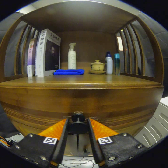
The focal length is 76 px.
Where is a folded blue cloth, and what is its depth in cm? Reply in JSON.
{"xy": [68, 72], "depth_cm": 33.7}
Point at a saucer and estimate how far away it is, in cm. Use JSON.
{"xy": [97, 72], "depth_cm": 35.6}
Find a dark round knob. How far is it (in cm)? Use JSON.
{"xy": [78, 124], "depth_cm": 11.3}
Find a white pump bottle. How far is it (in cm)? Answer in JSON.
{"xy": [72, 57], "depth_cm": 35.9}
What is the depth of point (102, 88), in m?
0.14
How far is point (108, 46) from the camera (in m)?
0.43
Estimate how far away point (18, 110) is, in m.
0.16
